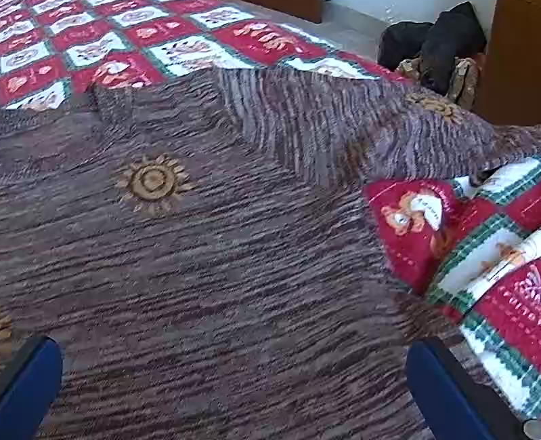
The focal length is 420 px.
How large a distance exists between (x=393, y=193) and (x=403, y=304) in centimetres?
9.3

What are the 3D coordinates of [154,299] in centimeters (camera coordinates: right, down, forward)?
(-6.4, 4.4, 22.0)

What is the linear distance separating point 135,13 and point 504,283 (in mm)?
627

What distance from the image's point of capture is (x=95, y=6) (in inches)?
25.32

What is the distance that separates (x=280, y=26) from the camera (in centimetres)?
52.8

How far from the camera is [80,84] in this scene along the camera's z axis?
0.412m

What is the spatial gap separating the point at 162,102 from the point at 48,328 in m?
0.216

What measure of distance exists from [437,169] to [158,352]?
238 millimetres

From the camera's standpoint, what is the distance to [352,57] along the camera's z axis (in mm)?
456

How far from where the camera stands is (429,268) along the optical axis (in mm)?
244

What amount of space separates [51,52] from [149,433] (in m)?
0.529

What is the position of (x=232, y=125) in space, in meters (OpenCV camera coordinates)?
(-0.029, -0.073, 0.314)

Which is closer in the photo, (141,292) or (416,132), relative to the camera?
(141,292)

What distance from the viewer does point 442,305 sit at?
7.96 inches

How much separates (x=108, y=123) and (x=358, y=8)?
2115 millimetres

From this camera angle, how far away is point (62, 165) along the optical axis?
30.0cm

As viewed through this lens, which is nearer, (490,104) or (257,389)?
(257,389)

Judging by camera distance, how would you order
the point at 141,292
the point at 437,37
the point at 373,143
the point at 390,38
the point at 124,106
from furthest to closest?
the point at 390,38, the point at 437,37, the point at 124,106, the point at 373,143, the point at 141,292

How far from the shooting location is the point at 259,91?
13.52 inches

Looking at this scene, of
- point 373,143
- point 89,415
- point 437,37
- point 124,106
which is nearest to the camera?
point 89,415

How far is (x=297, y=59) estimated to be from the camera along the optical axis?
0.420 meters

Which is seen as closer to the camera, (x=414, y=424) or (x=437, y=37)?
(x=414, y=424)

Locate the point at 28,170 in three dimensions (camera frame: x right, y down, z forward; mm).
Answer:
(-196, -41, 297)
